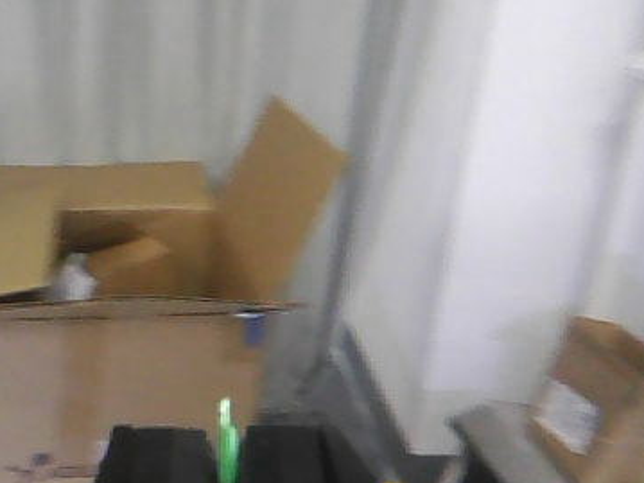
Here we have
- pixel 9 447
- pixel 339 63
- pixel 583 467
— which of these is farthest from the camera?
pixel 339 63

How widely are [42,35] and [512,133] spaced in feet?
2.691

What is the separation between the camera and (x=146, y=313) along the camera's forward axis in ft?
3.415

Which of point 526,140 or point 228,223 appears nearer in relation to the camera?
point 228,223

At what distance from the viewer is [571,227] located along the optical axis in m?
1.634

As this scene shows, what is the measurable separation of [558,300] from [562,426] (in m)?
0.367

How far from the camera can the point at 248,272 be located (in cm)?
123.1

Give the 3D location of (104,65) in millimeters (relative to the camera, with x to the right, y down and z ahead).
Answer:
(-378, -308, 1527)

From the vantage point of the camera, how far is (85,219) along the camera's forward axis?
143.0 cm

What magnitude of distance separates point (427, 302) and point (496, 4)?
21.97 inches

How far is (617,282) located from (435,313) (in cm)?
32.8

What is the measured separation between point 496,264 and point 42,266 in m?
0.871

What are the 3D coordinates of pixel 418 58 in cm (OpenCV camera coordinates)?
(16.5, -31.7, 157.1)

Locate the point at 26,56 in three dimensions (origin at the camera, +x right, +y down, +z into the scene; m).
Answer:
(-0.513, -0.323, 1.508)

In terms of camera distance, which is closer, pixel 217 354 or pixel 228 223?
pixel 217 354

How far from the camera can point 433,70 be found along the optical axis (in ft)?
5.302

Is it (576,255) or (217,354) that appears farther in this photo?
(576,255)

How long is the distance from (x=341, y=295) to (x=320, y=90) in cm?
39.5

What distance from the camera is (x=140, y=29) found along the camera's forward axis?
152.9 cm

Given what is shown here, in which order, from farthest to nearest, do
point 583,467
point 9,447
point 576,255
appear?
point 576,255
point 583,467
point 9,447

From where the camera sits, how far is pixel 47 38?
4.927 feet

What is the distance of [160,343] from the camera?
3.566ft

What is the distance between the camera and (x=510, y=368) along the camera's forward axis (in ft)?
5.692
